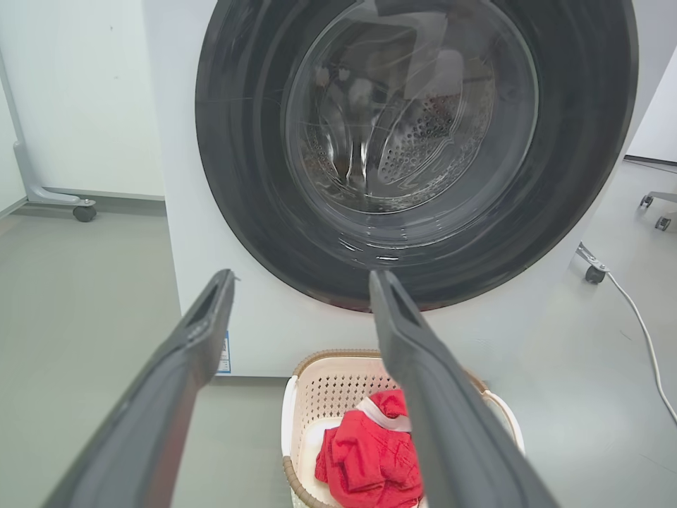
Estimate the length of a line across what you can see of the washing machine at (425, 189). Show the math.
Physical size: about 55.4 cm
Edges: (165, 189), (603, 189)
Size in the image = 603 - 165 = 438 px
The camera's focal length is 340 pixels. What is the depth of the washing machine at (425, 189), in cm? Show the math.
Distance = focal length * physical size / size in the image = 340 * 55.4 / 438 = 43.0 cm
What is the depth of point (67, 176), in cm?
119.4
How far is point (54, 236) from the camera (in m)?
1.088
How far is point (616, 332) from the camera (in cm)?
88.9
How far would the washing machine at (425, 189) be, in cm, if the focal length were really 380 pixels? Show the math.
Distance = focal length * physical size / size in the image = 380 * 55.4 / 438 = 48.1 cm
